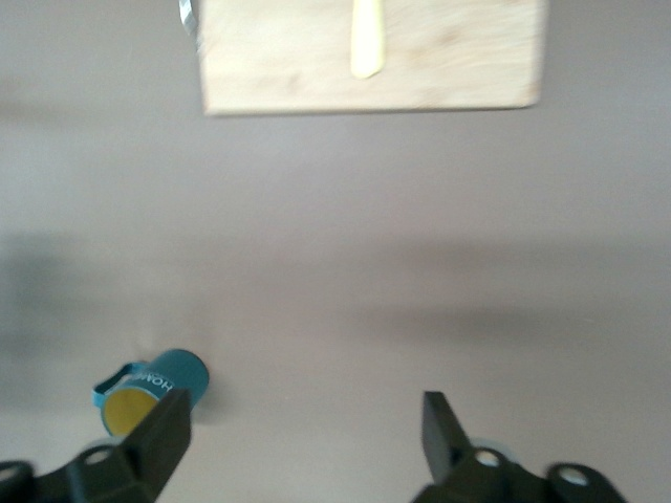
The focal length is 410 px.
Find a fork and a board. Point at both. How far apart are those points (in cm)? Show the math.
Fork: at (368, 43), depth ≈ 38.9 cm
Board: at (450, 62), depth ≈ 38.7 cm
Gap in the image plane ≈ 8.1 cm
Depth gap = 38.9 − 38.7 = 0.2 cm
Distance = √(gap in the image plane² + depth gap²) = √(8.1² + 0.2²) = 8.1 cm
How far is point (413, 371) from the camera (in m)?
0.475
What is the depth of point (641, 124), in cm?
38.6
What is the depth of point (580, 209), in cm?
41.0
